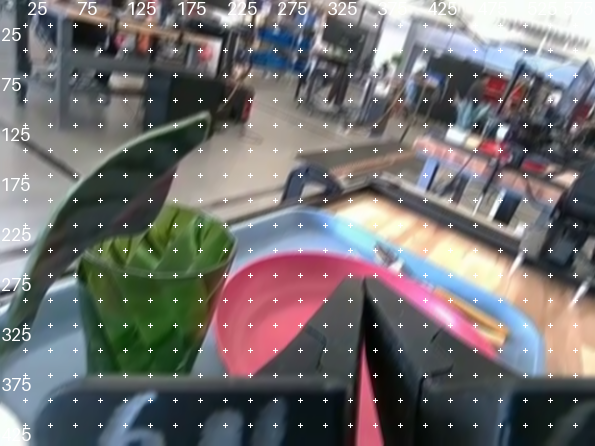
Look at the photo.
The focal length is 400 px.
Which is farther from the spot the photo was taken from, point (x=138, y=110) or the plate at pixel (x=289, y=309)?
point (x=138, y=110)
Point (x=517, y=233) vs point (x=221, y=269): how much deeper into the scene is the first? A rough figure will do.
0.6 m
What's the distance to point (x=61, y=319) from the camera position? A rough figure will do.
0.3 m
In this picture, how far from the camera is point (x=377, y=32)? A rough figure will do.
5.0 m
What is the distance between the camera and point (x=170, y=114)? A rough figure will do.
3.5 m
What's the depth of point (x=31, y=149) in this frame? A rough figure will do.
2.7 m
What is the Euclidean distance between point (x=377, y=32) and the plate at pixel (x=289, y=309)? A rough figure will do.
5.3 m
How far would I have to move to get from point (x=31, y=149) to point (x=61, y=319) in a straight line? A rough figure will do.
2.9 m
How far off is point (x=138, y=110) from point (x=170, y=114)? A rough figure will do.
0.7 m
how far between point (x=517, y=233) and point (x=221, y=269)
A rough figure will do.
0.8 m
